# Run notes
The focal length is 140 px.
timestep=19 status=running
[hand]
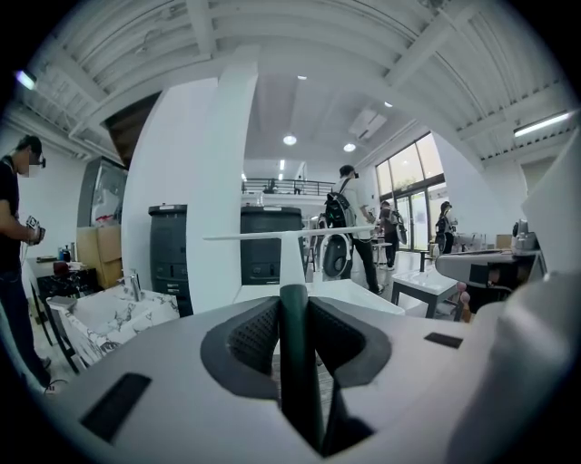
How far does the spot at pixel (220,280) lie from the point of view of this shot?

The spot at pixel (220,280) appears at a camera distance of 0.563m.

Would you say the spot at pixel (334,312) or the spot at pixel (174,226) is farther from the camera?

Ranking the spot at pixel (334,312) and the spot at pixel (174,226) by depth, the farther comes out as the spot at pixel (174,226).

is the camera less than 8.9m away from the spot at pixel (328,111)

yes

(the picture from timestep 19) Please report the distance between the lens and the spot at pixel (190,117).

The camera depth at the spot at pixel (190,117) is 0.816m.

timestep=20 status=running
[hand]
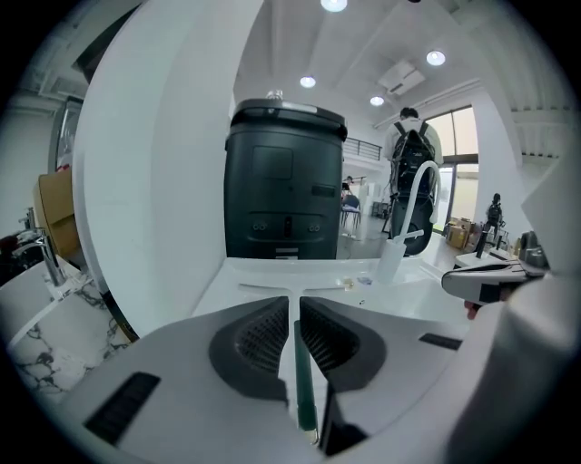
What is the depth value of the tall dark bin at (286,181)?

The distance from the camera to the tall dark bin at (286,181) is 0.505m.

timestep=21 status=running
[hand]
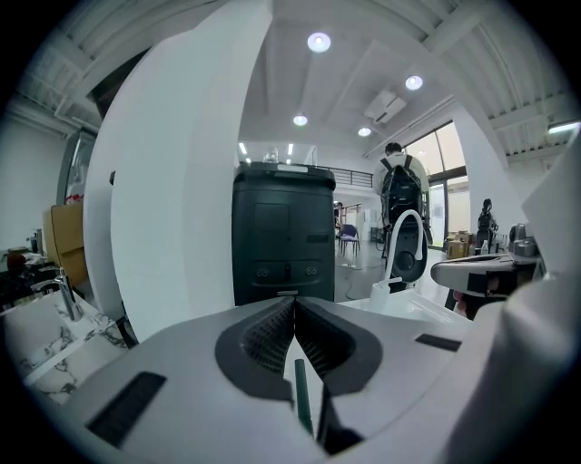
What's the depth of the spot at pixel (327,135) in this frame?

The range from the camera to the spot at pixel (327,135) is 4.933m.

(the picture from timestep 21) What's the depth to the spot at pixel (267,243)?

Looking through the camera, the spot at pixel (267,243) is about 0.587m away.

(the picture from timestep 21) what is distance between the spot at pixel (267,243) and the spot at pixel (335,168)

The distance separating the spot at pixel (267,243) and the spot at pixel (335,168) is roughly 6.035m.

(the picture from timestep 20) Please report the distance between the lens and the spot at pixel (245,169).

The camera is separated from the spot at pixel (245,169) by 0.478m.

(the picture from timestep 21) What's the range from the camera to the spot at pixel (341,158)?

The spot at pixel (341,158) has a depth from the camera of 5.502m.

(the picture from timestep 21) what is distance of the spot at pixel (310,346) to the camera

Along the camera's viewing axis, the spot at pixel (310,346) is 0.085m out.

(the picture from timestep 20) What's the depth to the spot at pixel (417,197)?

The spot at pixel (417,197) sits 0.768m from the camera.

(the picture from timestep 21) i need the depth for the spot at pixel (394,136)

Along the camera's viewing axis, the spot at pixel (394,136) is 3.941m out.

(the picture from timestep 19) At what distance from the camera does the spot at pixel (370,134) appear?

The camera depth at the spot at pixel (370,134) is 4.416m.

